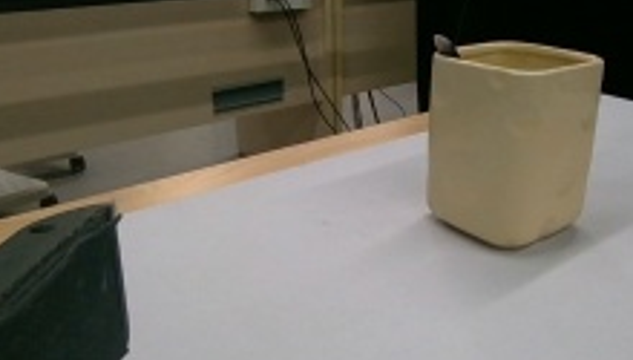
> How far would I have to move to get from the cup at (x=513, y=142) to the spot at (x=18, y=136) in a straight line? (in centimetres)
129.5
> What is the direct line distance between the spot at (x=280, y=171) and the spot at (x=533, y=306)? (in centimetres)
24.9
> Estimate depth: the cup at (x=513, y=142). (in centimetres)
34.2
> Where along the depth axis is the spot at (x=61, y=148), counting from the camera? (in centimetres)
145.5
> Is the spot at (x=516, y=254) set back farther from the camera than the spot at (x=533, y=306)?
yes
> Measure the straight-line distance from the spot at (x=243, y=136) to the spot at (x=41, y=79). (in centimetres)
90.5
> Next, the distance between the spot at (x=516, y=254) and the spot at (x=61, y=148). (in centimetres)
129.4
> Say the depth of the spot at (x=243, y=136). (in centimetres)
221.9
